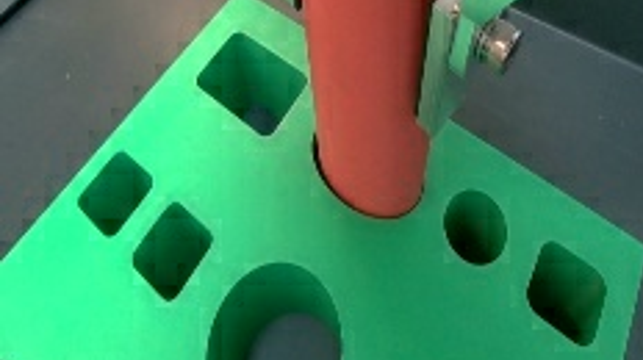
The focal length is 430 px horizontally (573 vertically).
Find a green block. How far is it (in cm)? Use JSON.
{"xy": [497, 317], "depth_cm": 16.7}
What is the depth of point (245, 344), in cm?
20.4
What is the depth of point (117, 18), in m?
0.321
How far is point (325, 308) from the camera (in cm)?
19.3
